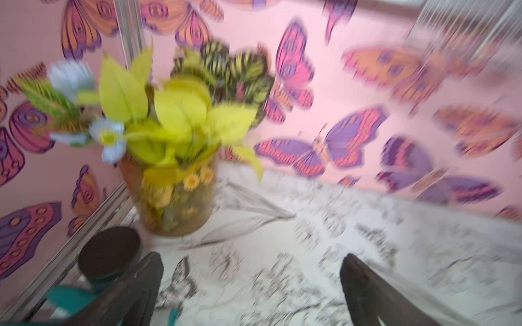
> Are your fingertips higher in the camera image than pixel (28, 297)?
Yes
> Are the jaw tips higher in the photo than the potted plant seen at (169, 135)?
No
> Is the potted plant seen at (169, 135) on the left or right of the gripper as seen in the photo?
Left
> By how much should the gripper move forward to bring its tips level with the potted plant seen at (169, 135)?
13.9 centimeters
